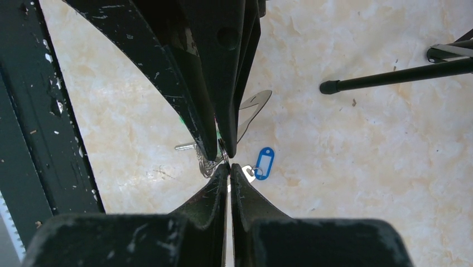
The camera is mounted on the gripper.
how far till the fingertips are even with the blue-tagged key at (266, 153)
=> 0.123m.
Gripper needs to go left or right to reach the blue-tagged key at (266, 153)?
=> Right.
